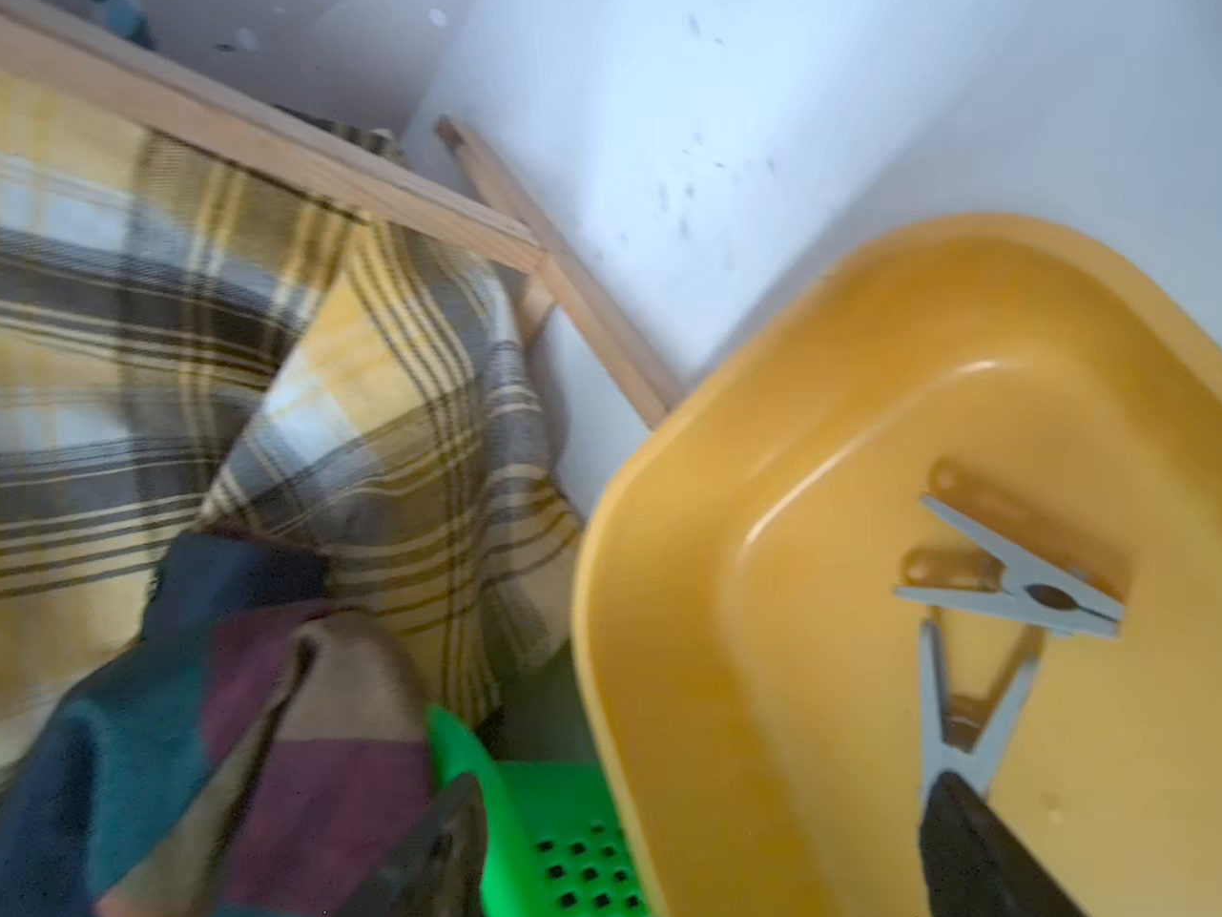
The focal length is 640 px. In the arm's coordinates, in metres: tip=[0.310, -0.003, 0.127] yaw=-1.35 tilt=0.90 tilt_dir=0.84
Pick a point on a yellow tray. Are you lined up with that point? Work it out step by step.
Yellow tray: pixel (605, 568)
Going straight down, the gripper lands at: (927, 712)
Gap right in the picture ≈ -0.078 m
Gap up in the picture ≈ 0.036 m
Picture right, in the arm's axes = (cos(yaw), sin(yaw)) = (cos(-1.35), sin(-1.35)) = (0.219, -0.976)
Picture up, in the arm's axes = (-sin(yaw), cos(yaw)) = (0.976, 0.219)
Move = gap right × picture right + gap up × picture up = -0.078 × (0.219, -0.976) + 0.036 × (0.976, 0.219) = (0.018, 0.084) m
Target = tip + move = (0.310, -0.003) + (0.018, 0.084) = (0.328, 0.081) m
Length of the move = √(0.018² + 0.084²) = 0.086 m
Lined up (within 0.02 m)? 0.086 ≥ 0.02, so no
